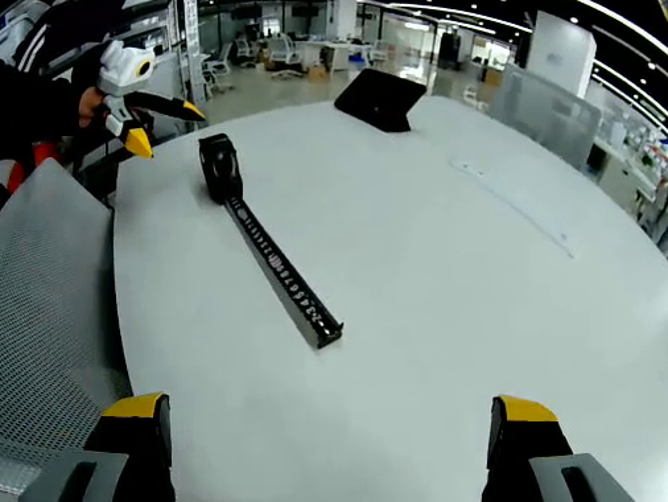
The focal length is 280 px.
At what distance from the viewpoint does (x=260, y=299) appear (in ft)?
0.860

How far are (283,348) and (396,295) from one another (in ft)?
0.393

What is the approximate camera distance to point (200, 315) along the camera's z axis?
24.6 cm

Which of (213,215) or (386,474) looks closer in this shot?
(386,474)

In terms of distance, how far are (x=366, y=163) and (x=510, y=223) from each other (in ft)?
0.823

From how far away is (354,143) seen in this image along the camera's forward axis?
505mm

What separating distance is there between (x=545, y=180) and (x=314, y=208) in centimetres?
52.8

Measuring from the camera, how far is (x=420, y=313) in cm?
25.4

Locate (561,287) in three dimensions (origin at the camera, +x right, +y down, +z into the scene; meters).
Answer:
(0.304, 0.045, 0.281)

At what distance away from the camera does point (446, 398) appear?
196 mm

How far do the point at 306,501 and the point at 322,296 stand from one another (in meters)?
0.184

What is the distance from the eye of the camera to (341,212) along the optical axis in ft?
1.169

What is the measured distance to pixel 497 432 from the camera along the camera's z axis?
0.250 ft

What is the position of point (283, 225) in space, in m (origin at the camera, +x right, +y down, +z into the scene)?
(-0.062, -0.032, 0.338)

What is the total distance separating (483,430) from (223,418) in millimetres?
212

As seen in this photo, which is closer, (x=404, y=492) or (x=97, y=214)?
(x=404, y=492)

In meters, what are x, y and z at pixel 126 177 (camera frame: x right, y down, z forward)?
(-0.429, -0.156, 0.450)

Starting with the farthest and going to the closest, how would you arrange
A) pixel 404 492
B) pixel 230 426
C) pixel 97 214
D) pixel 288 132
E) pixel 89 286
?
1. pixel 288 132
2. pixel 97 214
3. pixel 89 286
4. pixel 230 426
5. pixel 404 492

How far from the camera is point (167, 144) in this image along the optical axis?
54.7cm

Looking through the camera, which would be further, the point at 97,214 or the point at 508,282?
the point at 97,214

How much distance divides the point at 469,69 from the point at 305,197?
235.36 inches

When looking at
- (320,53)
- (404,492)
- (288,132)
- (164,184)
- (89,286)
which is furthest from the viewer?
(320,53)

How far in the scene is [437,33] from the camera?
4.090m
